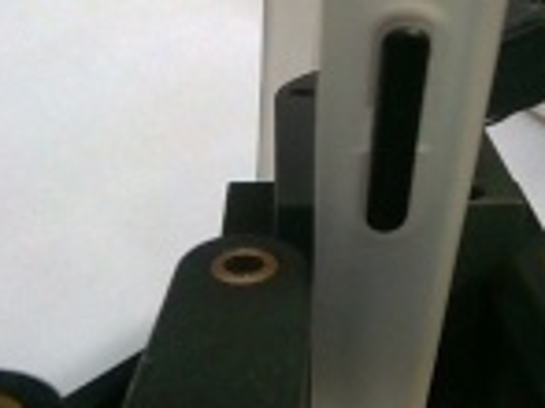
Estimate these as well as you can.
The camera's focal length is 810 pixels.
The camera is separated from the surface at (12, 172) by 31.7 centimeters.
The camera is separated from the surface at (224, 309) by 7.0 centimeters.
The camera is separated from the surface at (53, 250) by 29.4 centimeters.
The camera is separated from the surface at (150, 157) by 33.2 centimeters.
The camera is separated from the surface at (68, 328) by 27.3 centimeters.
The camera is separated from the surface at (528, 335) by 7.2 centimeters.
